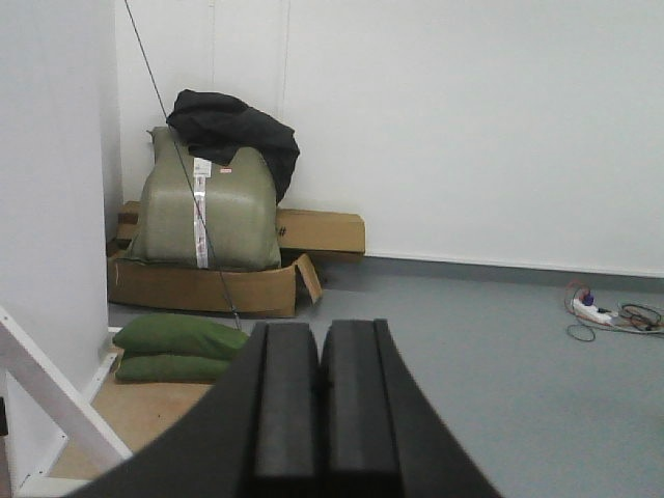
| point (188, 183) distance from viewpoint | 2.18 m. |
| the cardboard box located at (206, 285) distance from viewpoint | 2.21 m. |
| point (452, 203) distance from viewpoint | 2.74 m. |
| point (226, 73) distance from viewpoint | 2.51 m. |
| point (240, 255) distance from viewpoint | 2.16 m. |
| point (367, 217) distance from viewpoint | 2.77 m. |
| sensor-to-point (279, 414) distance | 0.08 m. |
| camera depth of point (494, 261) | 2.87 m. |
